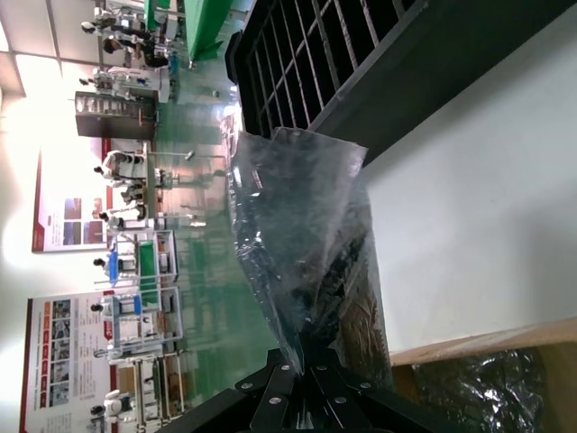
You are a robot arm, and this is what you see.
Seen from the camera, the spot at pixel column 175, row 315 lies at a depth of 6.30 meters.
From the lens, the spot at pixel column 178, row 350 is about 6.09 meters away.
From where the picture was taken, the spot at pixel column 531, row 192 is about 0.36 meters away.
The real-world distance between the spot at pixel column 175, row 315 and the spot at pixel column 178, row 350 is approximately 0.60 meters.
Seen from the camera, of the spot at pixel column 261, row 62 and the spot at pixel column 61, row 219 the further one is the spot at pixel column 61, row 219.
